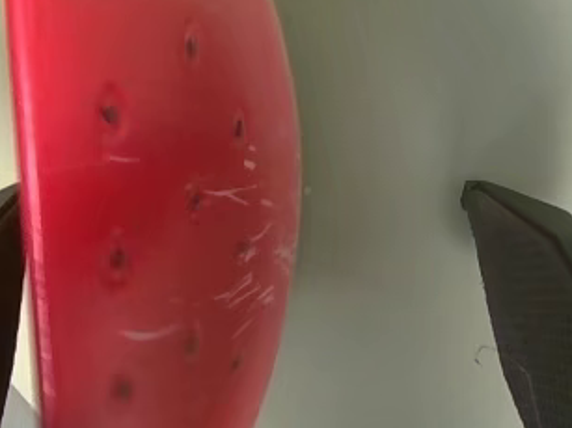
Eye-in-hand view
1. Point to the wedge.
142,92
